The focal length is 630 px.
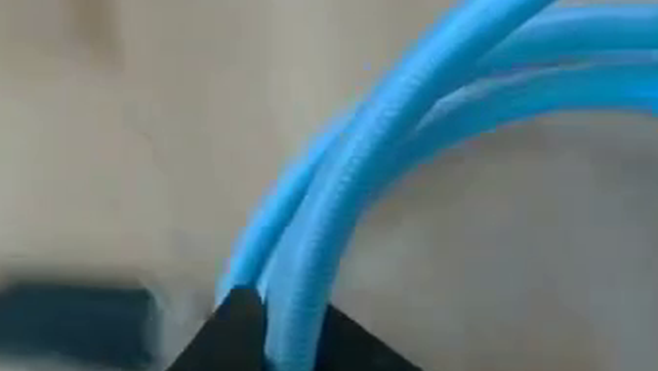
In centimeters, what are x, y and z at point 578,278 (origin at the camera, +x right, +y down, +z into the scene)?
(4.8, 1.8, 13.3)

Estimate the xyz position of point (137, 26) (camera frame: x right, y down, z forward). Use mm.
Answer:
(-46, -39, 149)

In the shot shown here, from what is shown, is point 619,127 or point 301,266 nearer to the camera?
point 301,266

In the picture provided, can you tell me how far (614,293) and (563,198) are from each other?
0.068ft

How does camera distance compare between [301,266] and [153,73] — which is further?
[153,73]

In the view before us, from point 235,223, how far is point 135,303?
1.09 inches

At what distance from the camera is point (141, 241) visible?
136 millimetres

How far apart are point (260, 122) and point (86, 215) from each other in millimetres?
45

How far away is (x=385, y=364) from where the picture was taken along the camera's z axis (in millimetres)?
79

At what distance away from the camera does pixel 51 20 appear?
5.90 inches

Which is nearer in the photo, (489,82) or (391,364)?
(391,364)

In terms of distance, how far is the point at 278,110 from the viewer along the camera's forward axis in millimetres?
143

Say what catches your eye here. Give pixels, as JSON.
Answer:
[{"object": "blue cable", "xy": [508, 67]}]

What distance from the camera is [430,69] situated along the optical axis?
0.295ft

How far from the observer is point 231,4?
0.150m

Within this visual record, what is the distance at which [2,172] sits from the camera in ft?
0.459

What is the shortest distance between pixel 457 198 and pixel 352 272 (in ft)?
0.088

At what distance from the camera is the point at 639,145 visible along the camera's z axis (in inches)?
5.50
